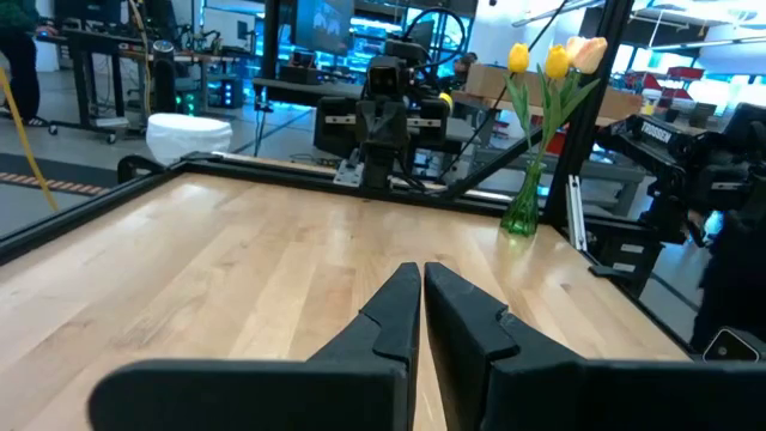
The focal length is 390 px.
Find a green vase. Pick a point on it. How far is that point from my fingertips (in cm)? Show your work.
Where the fingertips would meet: at (422, 287), depth ≈ 11.0 cm
Green vase: at (520, 217), depth ≈ 70.6 cm
Ahead = object depth − fingertip depth = 70.6 − 11.0 = 59.6 cm
Right of the fingertips ≈ 23.3 cm
Down from the fingertips ≈ -2.3 cm
Total distance = √(ahead² + right² + down²) = √(59.6² + 23.3² + (-2.3)²) = 64.0 cm
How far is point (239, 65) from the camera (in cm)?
519.8
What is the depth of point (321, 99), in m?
0.569
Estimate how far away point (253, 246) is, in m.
0.510
